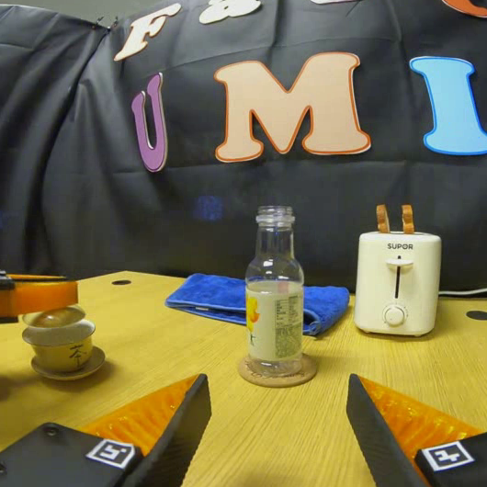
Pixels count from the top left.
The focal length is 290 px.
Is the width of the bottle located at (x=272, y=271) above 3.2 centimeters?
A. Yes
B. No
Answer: A.
